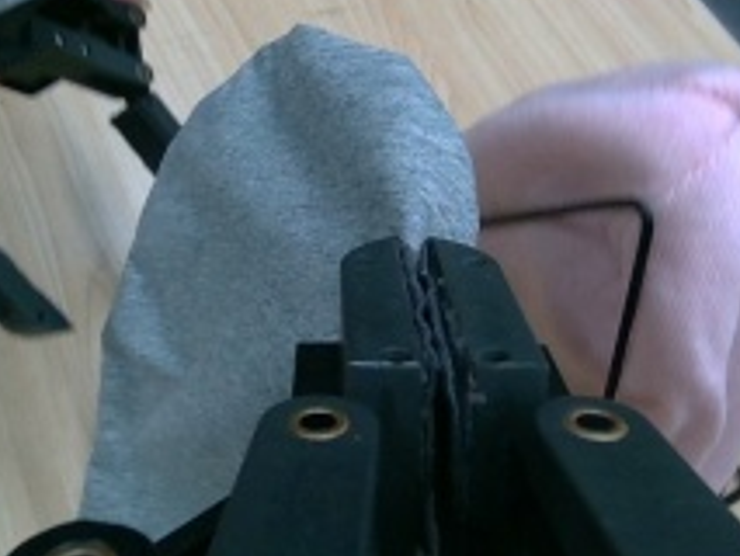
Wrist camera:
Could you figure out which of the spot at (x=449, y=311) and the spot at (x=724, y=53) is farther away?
The spot at (x=724, y=53) lies farther out.
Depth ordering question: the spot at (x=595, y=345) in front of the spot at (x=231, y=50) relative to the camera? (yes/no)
yes
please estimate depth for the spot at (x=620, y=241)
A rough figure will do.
About 22 cm.
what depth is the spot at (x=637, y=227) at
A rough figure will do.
Around 21 cm.
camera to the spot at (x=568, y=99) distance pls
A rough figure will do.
Close to 23 cm.
